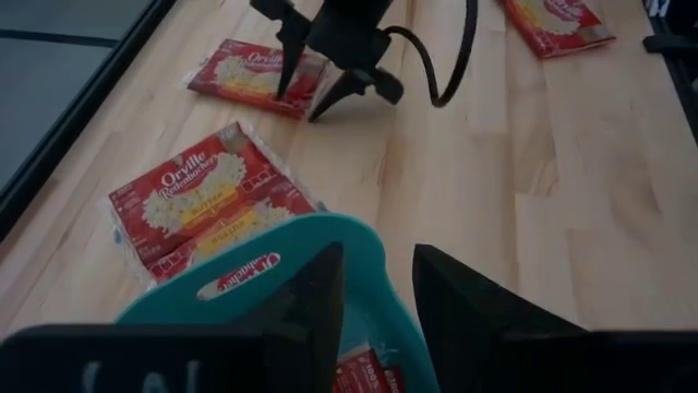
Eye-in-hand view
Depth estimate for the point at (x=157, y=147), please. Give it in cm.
41.2 cm

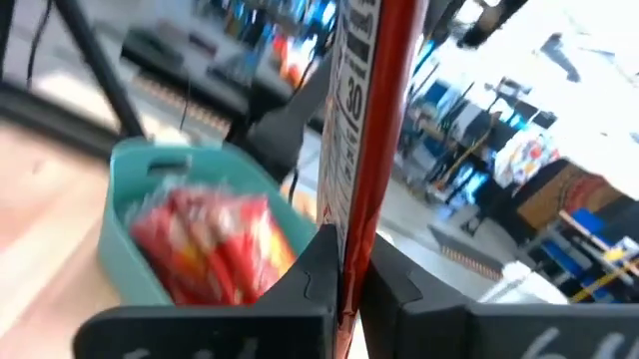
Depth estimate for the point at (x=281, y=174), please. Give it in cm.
47.5 cm

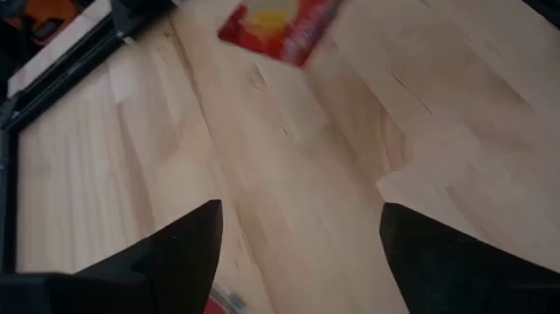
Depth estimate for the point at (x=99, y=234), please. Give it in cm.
41.8 cm

